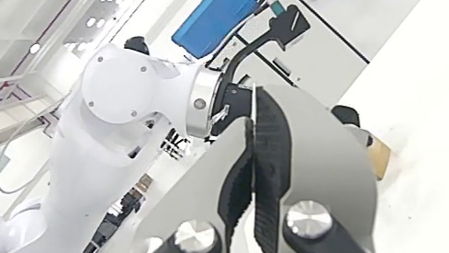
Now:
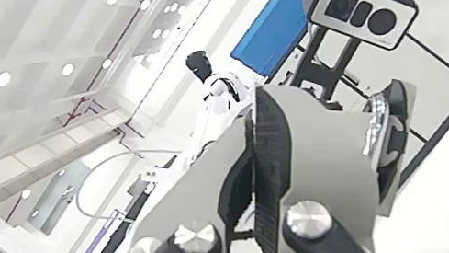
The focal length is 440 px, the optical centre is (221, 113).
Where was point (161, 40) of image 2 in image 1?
[95, 30]
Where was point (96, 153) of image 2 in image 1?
[17, 141]
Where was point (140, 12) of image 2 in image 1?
out of view
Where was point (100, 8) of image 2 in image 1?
out of view
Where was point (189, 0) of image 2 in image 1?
out of view
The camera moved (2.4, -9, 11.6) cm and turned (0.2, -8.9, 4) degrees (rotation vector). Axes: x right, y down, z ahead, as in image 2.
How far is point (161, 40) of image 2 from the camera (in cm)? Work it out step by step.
Match in image 1: (95, 30)
Lens distortion: small
With the camera's turn undone = (95, 30) rotated by (-0.2, 8.9, -4) degrees = (161, 41)
Parallax in y = 41 - 40 = 1 px, too small to triangulate
Estimated depth ≈ 663.3 cm
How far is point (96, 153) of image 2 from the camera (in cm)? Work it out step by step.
Match in image 1: (17, 141)
Lens distortion: small
With the camera's turn undone = (17, 141) rotated by (-0.2, 8.9, -4) degrees = (97, 152)
Parallax in x = 97 - 96 = 1 px, too small to triangulate
Estimated depth ≈ 671.8 cm
